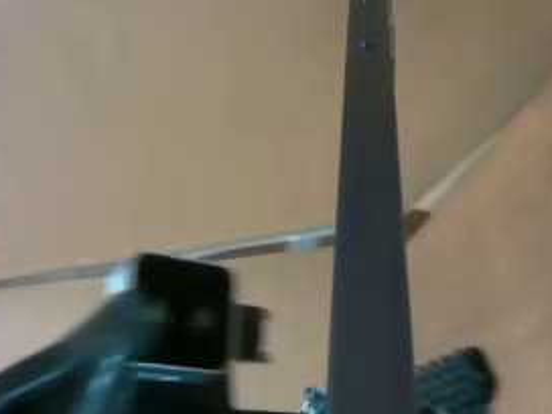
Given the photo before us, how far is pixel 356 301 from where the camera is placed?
0.080 metres

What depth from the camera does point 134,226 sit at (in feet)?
2.466

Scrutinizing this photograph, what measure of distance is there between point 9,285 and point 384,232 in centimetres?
87.3

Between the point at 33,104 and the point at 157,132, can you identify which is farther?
the point at 157,132

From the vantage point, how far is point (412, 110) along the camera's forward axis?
1.837 ft

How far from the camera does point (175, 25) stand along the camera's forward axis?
1.306ft

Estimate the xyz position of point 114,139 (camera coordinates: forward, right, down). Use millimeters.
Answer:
(532, -120, -52)

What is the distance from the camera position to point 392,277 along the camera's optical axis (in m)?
0.081

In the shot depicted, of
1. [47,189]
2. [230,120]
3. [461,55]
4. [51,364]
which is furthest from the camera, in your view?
[47,189]

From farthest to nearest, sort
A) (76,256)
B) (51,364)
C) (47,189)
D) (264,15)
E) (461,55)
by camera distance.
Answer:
1. (76,256)
2. (47,189)
3. (461,55)
4. (264,15)
5. (51,364)

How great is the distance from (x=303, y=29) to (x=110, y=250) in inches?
18.79

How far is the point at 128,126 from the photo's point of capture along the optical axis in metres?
0.515

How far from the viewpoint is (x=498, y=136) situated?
1.977ft

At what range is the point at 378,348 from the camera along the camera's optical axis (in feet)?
0.245

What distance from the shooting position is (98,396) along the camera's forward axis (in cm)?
14.1

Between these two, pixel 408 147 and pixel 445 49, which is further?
pixel 408 147

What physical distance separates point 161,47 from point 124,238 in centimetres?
40.2

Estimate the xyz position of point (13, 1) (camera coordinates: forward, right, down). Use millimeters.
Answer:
(361, -131, -105)

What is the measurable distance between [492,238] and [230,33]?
359mm

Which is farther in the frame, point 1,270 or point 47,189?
point 1,270

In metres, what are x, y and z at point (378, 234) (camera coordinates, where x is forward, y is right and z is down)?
(0.087, 0.014, 0.004)

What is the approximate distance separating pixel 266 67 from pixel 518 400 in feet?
1.359

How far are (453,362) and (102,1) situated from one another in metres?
0.277
